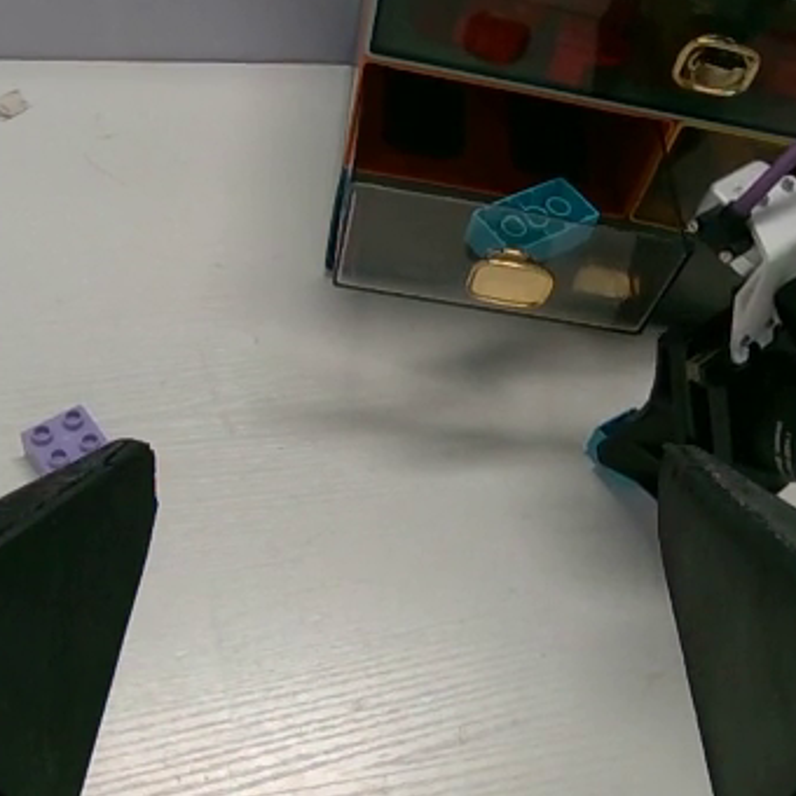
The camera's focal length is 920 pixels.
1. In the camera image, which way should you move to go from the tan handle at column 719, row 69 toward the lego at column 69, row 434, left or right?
left
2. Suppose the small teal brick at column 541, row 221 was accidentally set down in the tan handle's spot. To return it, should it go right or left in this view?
left
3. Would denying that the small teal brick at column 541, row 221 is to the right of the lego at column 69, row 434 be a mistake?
yes
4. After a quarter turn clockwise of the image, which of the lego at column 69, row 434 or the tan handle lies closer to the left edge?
the lego
